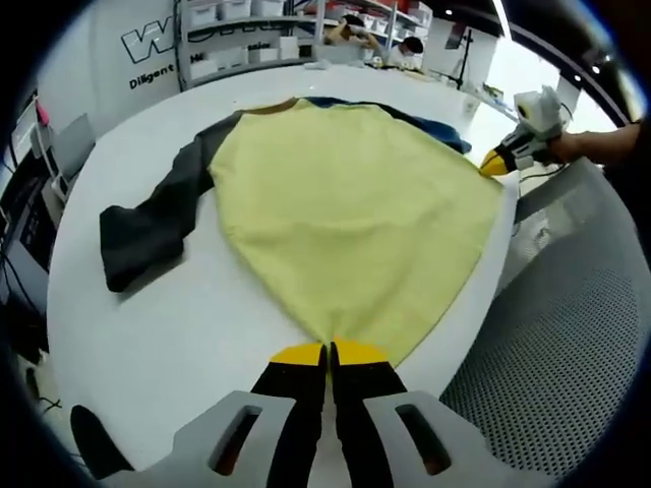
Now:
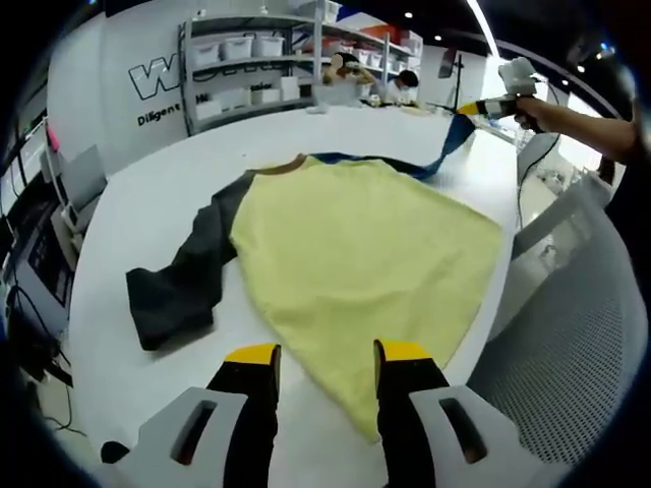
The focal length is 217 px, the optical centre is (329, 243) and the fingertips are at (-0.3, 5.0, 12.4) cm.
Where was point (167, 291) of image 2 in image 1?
[140, 227]
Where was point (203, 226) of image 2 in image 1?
[183, 162]
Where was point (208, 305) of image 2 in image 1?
[180, 235]
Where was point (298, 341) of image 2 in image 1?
[267, 264]
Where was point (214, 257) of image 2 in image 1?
[191, 188]
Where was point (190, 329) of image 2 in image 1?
[160, 263]
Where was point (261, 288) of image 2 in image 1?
[234, 213]
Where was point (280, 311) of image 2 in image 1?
[250, 234]
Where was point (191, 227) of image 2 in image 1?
[171, 165]
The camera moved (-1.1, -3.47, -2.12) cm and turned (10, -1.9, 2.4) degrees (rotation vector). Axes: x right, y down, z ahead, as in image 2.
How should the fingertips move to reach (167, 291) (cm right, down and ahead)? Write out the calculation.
Match in image 1: (140, 227)
Lens distortion: too large to triangulate
Depth by eye ≈ 18.0 cm
Right of the camera ≈ -17.4 cm
Down from the camera ≈ 5.1 cm
Offset = (right, down, depth) - fingertips = (-17.4, 5.1, 18.0) - (-0.3, 5.0, 12.4) = (-17.1, 0.1, 5.6) cm
Would closing now pinch that exact spot? no
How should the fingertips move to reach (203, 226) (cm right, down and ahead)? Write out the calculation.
Match in image 1: (183, 162)
Lens distortion: too large to triangulate
Depth by eye ≈ 26.3 cm
Right of the camera ≈ -17.4 cm
Down from the camera ≈ -2.4 cm
Offset = (right, down, depth) - fingertips = (-17.4, -2.4, 26.3) - (-0.3, 5.0, 12.4) = (-17.1, -7.4, 13.9) cm
Would closing now pinch that exact spot? no
